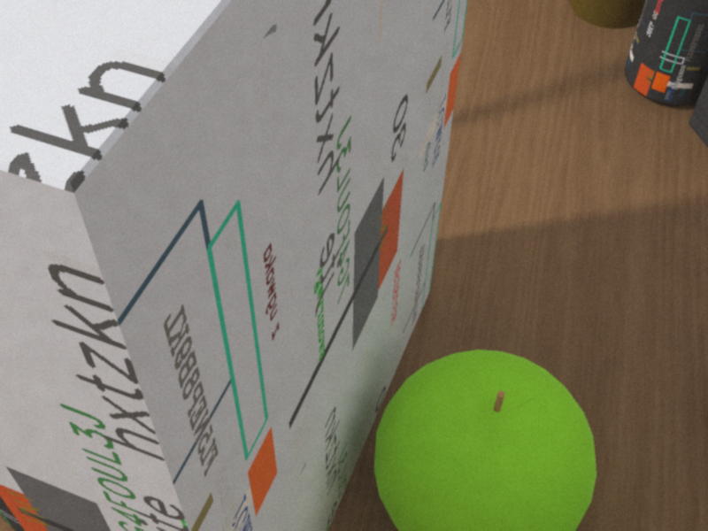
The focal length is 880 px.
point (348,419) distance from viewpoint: 326 mm
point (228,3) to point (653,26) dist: 416 mm
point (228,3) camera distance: 130 mm
